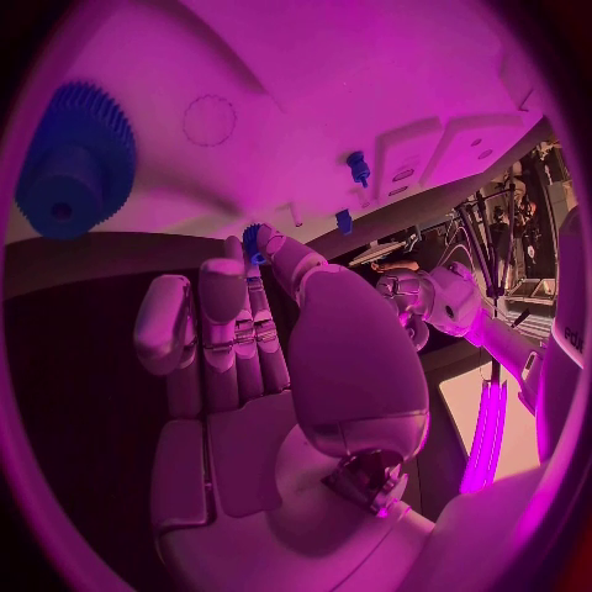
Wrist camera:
the surface at (292, 211) depth:
15.6 cm
farther one between the surface at (179, 216) and the surface at (170, 136):
The surface at (179, 216)
range to the surface at (292, 222):
19.1 cm
closer: the surface at (152, 185) or the surface at (294, 162):
The surface at (152, 185)
the surface at (167, 212) distance from lens:
8.7 cm
3D dist the surface at (167, 212) to the surface at (292, 211):
11.1 cm
